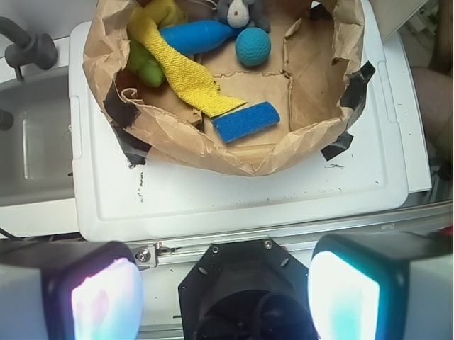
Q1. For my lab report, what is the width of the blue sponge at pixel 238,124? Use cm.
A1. 2.8 centimetres

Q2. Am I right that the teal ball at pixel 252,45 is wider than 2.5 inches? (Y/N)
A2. N

